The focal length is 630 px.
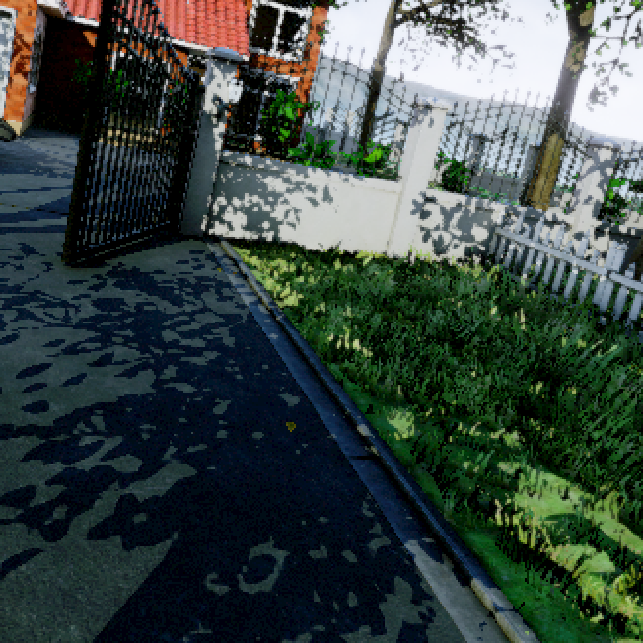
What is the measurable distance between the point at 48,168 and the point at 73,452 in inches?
360

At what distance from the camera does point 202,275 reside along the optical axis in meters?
7.07

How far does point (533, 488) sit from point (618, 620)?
1124 mm

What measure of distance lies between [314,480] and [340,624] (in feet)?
3.36

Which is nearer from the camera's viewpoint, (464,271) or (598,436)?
(598,436)

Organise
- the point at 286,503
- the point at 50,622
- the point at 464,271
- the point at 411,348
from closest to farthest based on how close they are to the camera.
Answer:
the point at 50,622 → the point at 286,503 → the point at 411,348 → the point at 464,271

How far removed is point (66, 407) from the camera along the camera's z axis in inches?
149

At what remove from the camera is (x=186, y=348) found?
16.6 feet

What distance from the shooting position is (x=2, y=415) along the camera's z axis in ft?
11.6

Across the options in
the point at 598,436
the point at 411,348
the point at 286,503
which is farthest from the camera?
the point at 411,348

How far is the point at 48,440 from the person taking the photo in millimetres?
3431

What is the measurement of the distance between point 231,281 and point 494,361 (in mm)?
2902

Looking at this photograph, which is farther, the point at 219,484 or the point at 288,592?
the point at 219,484

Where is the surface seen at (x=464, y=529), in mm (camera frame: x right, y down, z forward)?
(757, 1104, 3795)

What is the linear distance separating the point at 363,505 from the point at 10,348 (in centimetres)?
258

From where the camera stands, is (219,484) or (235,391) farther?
(235,391)

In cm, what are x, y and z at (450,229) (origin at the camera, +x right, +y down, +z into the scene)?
(204, -154, 1034)

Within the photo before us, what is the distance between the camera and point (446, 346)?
605 cm

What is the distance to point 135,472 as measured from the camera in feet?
11.1

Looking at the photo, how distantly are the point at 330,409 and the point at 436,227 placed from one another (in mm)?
6146

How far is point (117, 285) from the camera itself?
6.02 m

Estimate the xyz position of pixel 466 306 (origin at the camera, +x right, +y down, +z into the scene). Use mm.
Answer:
(1746, -242, 8098)

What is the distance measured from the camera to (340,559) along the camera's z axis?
3.26 meters
